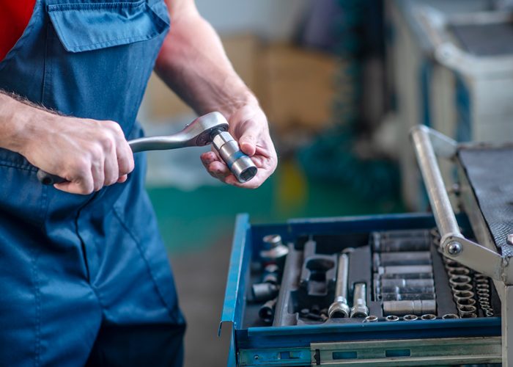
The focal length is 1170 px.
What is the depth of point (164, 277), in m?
1.88
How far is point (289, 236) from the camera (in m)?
1.87
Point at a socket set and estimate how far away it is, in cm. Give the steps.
Position in the image: (370, 288)
Opposite edges: (253, 277), (491, 284)
Span in pixels = sqrt((491 - 253)^2 + (284 - 277)^2) = 238 px
Real span: about 34.0 cm
Depth = focal length * real span / span in pixels = 1170 * 34.0 / 238 = 167.1 cm
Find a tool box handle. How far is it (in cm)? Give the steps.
Position in the image: (445, 207)
Opposite edges: (415, 126), (492, 277)
Span in pixels = sqrt((492 - 415)^2 + (277 - 126)^2) = 169 px
Real span: about 22.3 cm
Depth = focal length * real span / span in pixels = 1170 * 22.3 / 169 = 154.4 cm
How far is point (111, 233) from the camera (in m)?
1.79
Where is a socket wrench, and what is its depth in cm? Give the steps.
Position in the image: (191, 139)
Opposite edges: (37, 172), (237, 143)
Span in pixels = sqrt((237 - 37)^2 + (172 - 143)^2) = 202 px
Real span: about 27.0 cm
Depth = focal length * real span / span in pixels = 1170 * 27.0 / 202 = 156.4 cm
